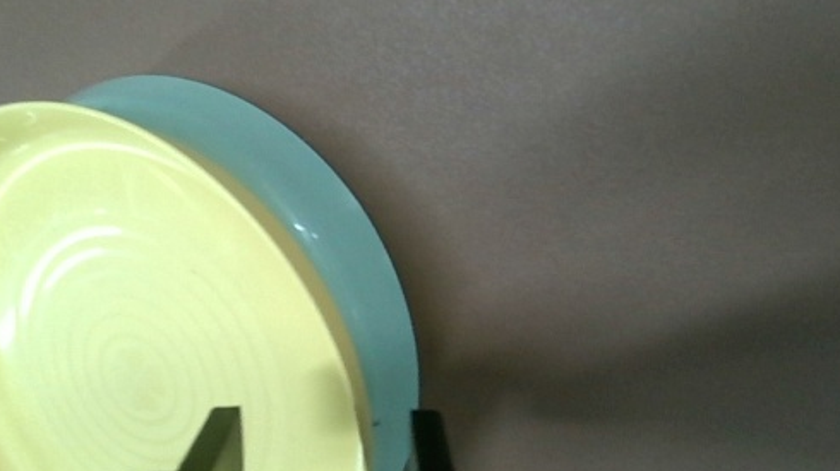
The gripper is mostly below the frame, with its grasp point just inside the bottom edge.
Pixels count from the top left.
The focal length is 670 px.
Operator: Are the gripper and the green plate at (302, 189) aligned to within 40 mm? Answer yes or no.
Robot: no
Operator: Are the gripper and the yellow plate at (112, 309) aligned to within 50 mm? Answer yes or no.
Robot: no
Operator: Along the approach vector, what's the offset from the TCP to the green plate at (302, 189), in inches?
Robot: 1.4 in
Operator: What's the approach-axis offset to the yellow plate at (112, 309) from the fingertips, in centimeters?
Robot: 6.3 cm
